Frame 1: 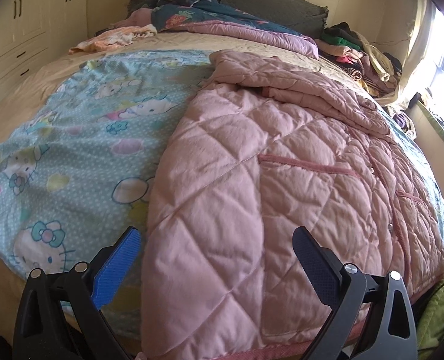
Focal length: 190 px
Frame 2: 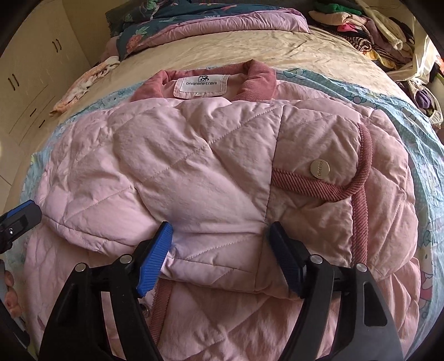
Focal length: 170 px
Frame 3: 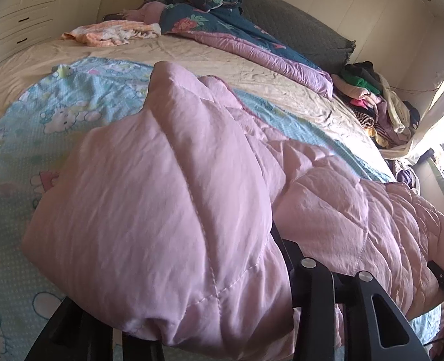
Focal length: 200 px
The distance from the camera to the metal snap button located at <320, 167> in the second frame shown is 9.3 cm.
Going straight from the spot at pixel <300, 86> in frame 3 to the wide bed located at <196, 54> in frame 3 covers 64.5 cm.
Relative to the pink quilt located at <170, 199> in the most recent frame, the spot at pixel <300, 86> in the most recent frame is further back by 94.9 cm.
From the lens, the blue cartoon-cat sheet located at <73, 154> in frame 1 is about 16.1 cm away.
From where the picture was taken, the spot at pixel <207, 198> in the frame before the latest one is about 10.0 cm away.
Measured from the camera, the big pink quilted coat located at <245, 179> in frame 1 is 15.7 cm away.
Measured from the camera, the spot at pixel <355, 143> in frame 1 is 25.0 cm away.
